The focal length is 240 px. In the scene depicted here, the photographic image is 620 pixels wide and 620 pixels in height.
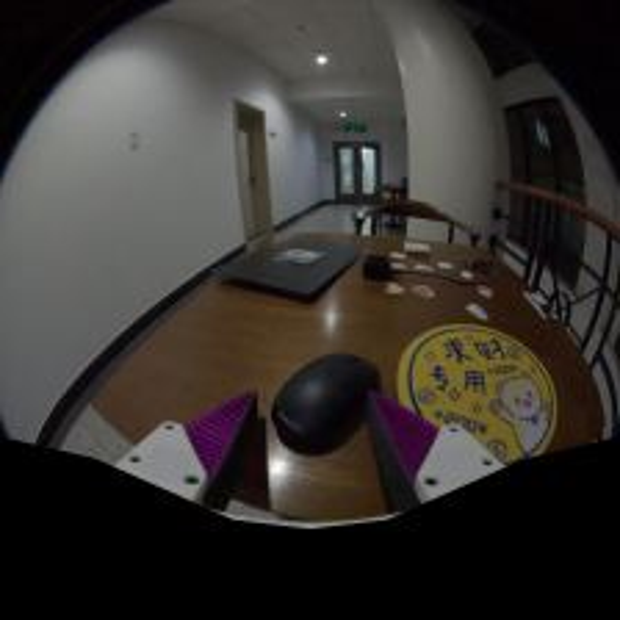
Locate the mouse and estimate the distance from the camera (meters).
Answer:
(327, 405), 0.167 meters

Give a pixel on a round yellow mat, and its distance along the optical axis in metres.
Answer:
[480, 388], 0.192 metres

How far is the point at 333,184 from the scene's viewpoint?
6431 millimetres

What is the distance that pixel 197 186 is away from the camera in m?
1.951

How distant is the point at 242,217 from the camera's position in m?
2.893

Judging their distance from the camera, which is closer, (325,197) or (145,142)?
(145,142)

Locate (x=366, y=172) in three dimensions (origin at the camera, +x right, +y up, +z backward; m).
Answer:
(1.609, 3.896, -6.023)

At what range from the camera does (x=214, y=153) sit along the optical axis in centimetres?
201.9

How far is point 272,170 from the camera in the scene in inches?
136.87

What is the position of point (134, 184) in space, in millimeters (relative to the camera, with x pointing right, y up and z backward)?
(-1283, 911, -1210)

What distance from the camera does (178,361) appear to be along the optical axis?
25.6 centimetres

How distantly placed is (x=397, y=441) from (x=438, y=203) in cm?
170.3

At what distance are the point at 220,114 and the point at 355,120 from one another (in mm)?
4857

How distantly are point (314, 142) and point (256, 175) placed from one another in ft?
10.701

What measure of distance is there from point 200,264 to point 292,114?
12.414 ft

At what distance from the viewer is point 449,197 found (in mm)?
1273

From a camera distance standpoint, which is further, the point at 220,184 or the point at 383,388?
the point at 220,184

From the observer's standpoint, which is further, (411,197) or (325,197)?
(325,197)

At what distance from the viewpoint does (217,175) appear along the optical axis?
7.165 ft

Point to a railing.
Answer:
(549, 236)

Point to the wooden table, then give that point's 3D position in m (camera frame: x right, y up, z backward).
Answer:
(236,347), at (-0.088, -0.046, -0.279)
